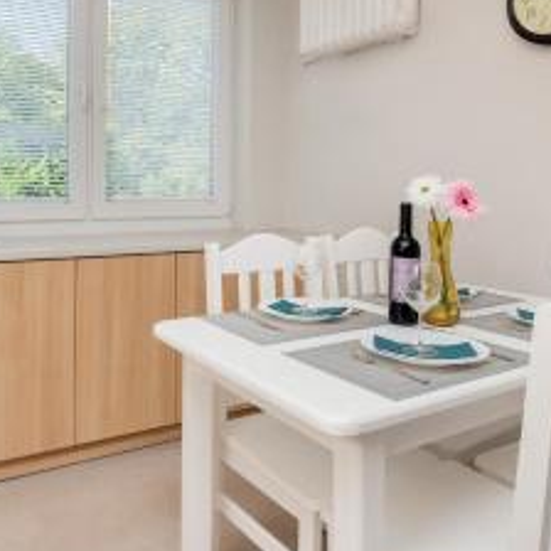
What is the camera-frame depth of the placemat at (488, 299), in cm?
175.1
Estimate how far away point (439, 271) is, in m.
1.47
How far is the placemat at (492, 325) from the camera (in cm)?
147.3
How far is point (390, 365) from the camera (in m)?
1.18
